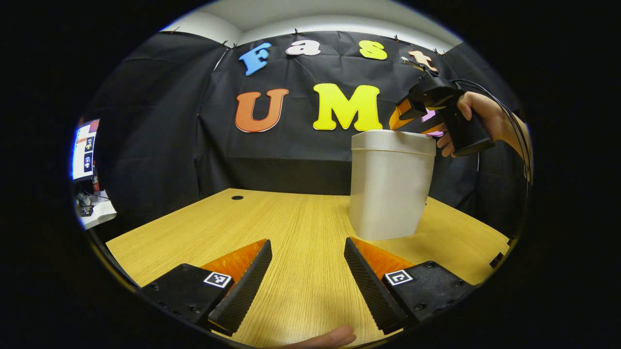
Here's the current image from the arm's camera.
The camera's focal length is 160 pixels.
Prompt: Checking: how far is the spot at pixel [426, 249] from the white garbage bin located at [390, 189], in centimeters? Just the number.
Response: 20.0

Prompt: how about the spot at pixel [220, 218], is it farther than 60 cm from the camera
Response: no

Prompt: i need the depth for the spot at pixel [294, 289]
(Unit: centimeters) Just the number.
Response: 18.0

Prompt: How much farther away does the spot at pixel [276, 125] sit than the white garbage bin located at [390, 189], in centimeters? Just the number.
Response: 41.3

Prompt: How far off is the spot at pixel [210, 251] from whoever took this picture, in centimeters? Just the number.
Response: 24.2

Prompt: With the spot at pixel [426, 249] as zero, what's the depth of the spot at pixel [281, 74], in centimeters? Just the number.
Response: 44.0

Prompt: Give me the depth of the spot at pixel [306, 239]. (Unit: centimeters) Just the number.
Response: 33.4

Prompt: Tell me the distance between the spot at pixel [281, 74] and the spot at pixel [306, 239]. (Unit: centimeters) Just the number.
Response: 90.7

